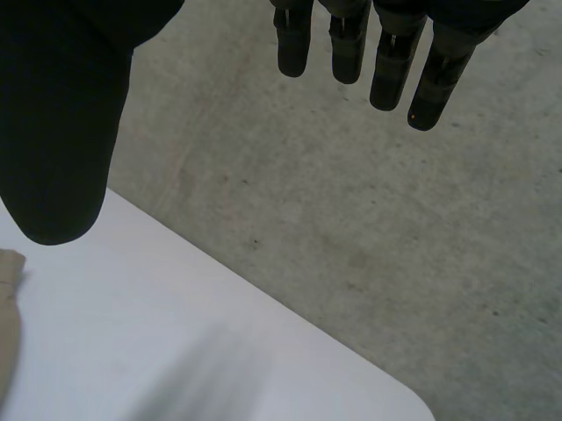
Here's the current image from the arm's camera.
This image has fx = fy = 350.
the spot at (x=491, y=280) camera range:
0.600m
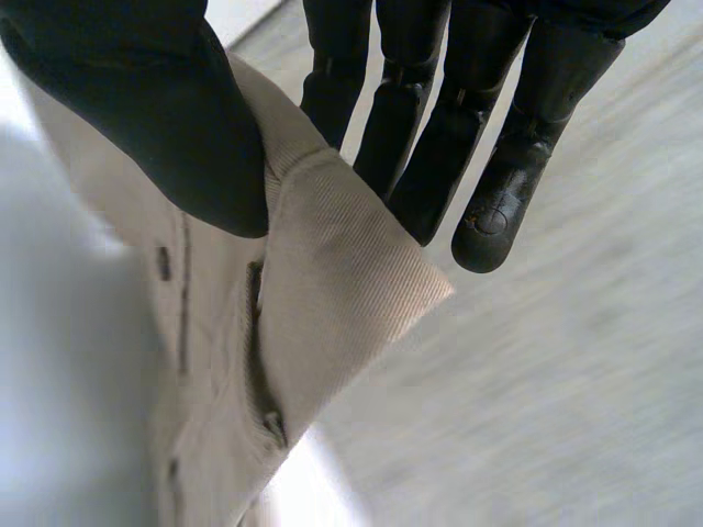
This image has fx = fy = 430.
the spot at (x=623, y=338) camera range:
0.494m
